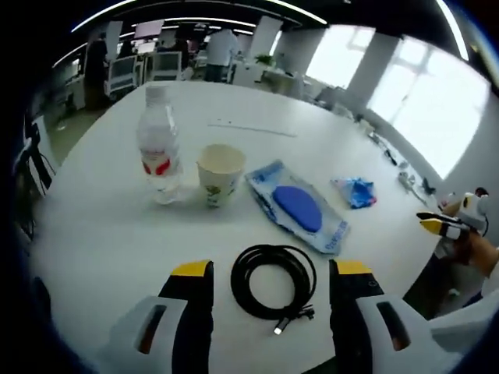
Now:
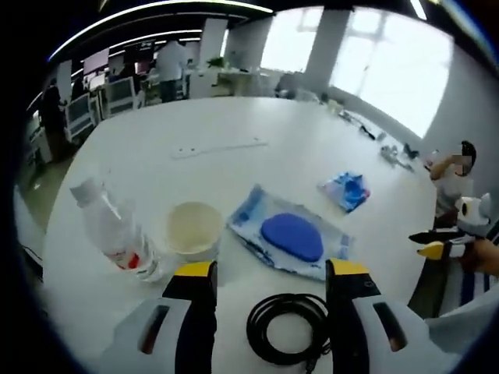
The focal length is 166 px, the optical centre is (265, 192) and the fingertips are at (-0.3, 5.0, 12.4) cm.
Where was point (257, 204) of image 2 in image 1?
[275, 172]
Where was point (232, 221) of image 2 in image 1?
[251, 177]
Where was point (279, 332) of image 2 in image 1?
[261, 280]
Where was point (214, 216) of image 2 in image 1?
[240, 156]
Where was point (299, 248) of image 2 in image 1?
[302, 217]
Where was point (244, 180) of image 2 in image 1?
[268, 155]
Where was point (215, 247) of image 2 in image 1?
[234, 179]
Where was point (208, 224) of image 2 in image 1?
[234, 159]
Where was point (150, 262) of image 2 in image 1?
[174, 179]
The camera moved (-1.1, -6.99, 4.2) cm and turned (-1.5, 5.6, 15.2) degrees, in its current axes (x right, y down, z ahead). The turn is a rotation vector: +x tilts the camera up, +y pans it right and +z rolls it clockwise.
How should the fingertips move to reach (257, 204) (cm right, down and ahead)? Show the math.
Match in image 1: (275, 172)
Lens distortion: small
With the camera's turn undone = (275, 172) rotated by (1.5, -5.6, -15.2) degrees = (253, 168)
Shift in y = 168 - 204 = -36 px
Pixels from centre = 168 - 192 = -24 px
Depth = (focal length * move down - pixels from centre * move ahead) / shift = (166 * (-6.99) - (-24) * 4.2) / (-36) = (-1160.34 - (-100.8)) / (-36) = -1059.54 / (-36) = 29.4 cm
Right of the camera = (x - centre x) * depth / focal length = (257 - 265) * 29.4 / 166 = -1.4 cm
Down from the camera = (y - centre y) * depth / focal length = (204 - 192) * 29.4 / 166 = 2.1 cm
Offset = (right, down, depth) - fingertips = (-1.4, 2.1, 29.4) - (-0.3, 5.0, 12.4) = (-1.1, -2.9, 17.0) cm
Is that point where the fingertips would close? no
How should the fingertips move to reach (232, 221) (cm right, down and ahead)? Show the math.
Match in image 1: (251, 177)
Lens distortion: small
With the camera's turn undone = (251, 177) rotated by (1.5, -5.6, -15.2) degrees = (231, 179)
Shift in y = 179 - 221 = -42 px
Pixels from centre = 179 - 192 = -13 px
Depth = (focal length * move down - pixels from centre * move ahead) / shift = (166 * (-6.99) - (-13) * 4.2) / (-42) = (-1160.34 - (-54.6)) / (-42) = -1105.74 / (-42) = 26.3 cm
Right of the camera ≈ -5.4 cm
Down from the camera ≈ 4.7 cm
Offset = (right, down, depth) - fingertips = (-5.4, 4.7, 26.3) - (-0.3, 5.0, 12.4) = (-5.1, -0.3, 13.9) cm
Is that point where the fingertips would close? no
